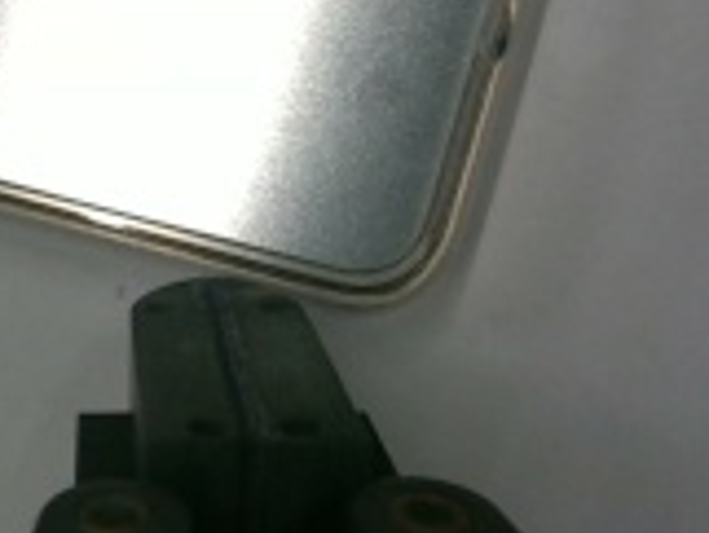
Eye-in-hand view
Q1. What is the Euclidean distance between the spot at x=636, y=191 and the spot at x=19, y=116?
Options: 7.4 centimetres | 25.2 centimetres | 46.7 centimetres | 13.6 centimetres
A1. 7.4 centimetres

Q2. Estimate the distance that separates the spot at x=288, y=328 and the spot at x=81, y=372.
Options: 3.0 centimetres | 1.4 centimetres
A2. 3.0 centimetres

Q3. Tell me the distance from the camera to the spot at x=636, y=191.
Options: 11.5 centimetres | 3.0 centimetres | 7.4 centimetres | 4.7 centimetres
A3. 11.5 centimetres

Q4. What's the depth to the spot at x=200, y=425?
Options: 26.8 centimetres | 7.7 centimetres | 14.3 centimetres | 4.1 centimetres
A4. 7.7 centimetres

